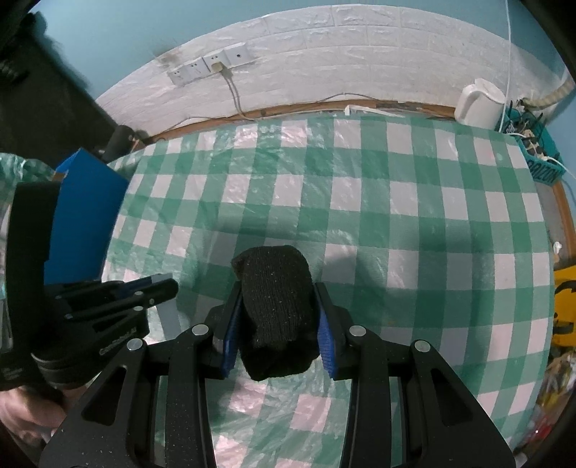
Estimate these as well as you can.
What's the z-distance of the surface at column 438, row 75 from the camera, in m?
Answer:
0.450 m.
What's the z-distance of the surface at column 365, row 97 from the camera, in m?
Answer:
0.647 m.
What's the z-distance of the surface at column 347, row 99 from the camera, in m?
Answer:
0.675 m.
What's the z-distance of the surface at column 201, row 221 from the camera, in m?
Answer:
0.240 m.
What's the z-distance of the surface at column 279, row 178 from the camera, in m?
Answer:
0.230 m.
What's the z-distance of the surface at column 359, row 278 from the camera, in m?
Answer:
0.183 m.
